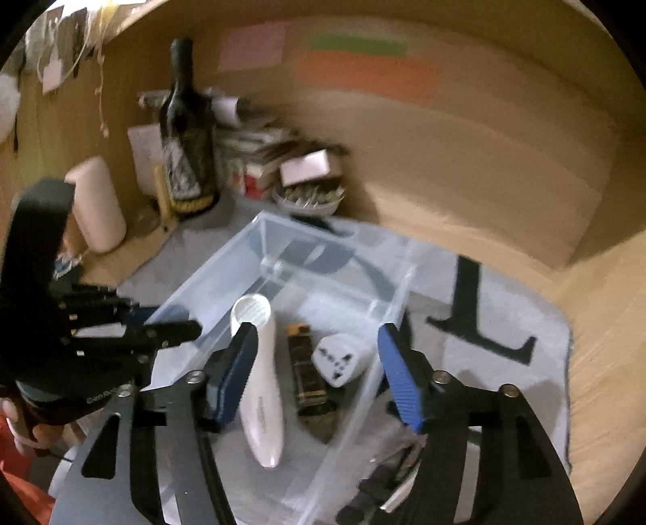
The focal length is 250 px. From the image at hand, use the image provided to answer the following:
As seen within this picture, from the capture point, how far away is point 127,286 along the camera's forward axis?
256mm

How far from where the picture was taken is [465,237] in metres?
0.352

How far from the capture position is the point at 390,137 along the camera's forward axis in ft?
1.046

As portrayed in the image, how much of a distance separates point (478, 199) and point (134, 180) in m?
0.593

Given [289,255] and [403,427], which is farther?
[289,255]

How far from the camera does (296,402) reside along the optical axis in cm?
18.8

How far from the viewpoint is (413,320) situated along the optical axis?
10.16 inches

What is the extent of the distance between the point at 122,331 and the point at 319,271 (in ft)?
0.782

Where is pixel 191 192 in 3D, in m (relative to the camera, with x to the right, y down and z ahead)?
(-0.170, -0.102, 0.295)

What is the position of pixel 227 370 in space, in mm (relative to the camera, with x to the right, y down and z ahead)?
(-32, 37, 81)

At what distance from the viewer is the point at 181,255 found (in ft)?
0.996

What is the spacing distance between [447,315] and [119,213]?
0.508 meters

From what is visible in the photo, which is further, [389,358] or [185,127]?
[185,127]

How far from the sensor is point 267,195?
361 millimetres

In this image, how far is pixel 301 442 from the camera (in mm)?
163

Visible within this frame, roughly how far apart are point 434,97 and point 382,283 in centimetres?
26.4

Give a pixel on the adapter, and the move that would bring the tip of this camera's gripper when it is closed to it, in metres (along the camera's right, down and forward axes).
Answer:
[339, 360], offset (0.017, 0.036, 0.055)

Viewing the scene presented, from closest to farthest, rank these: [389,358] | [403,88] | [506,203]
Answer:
[389,358] → [403,88] → [506,203]

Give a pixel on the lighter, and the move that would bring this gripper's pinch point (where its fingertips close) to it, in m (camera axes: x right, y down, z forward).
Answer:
(305,364), offset (-0.010, 0.044, 0.066)
